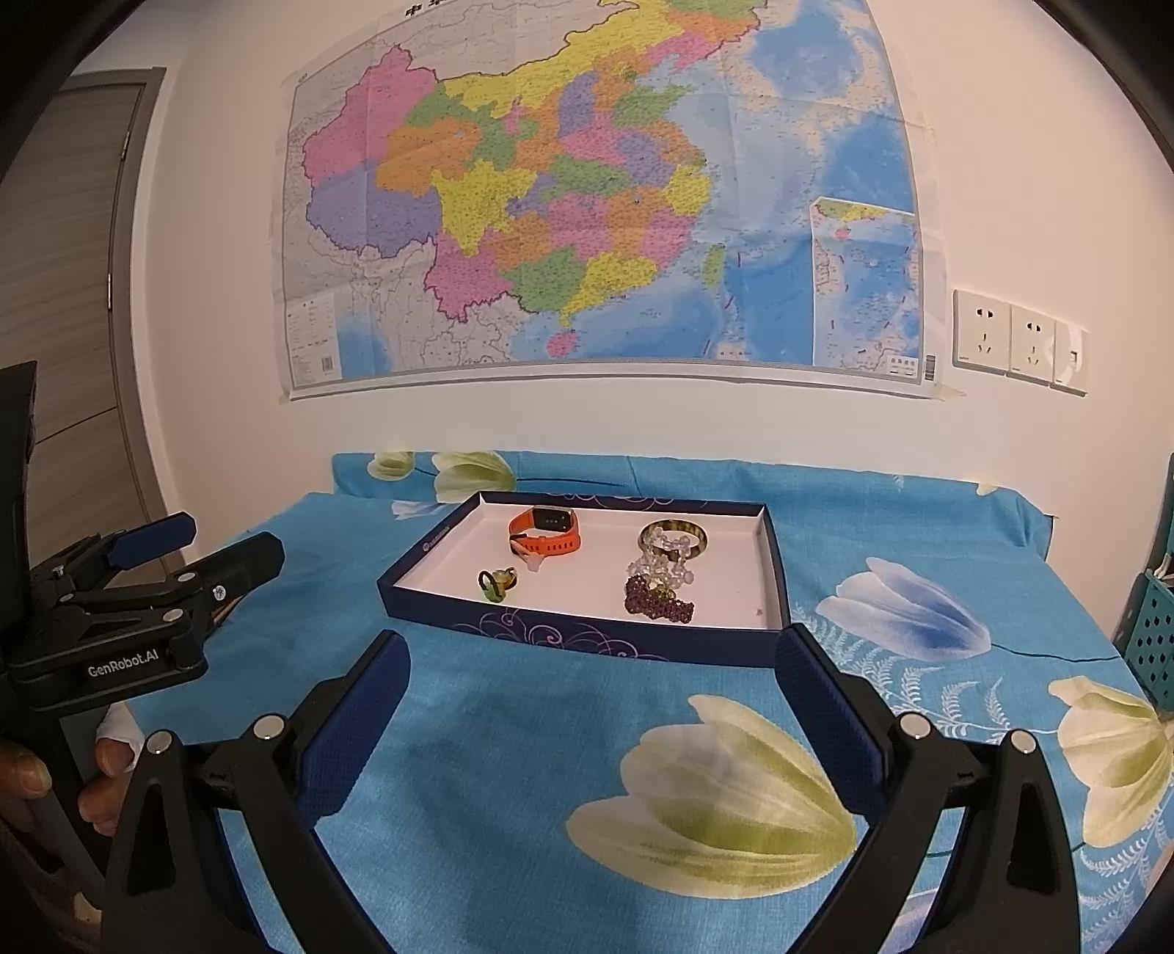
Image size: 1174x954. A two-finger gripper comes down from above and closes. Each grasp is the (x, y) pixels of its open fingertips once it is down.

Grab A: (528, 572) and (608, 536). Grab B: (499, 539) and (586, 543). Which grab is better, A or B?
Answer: B

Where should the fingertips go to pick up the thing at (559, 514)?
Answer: [[499, 546], [587, 527]]

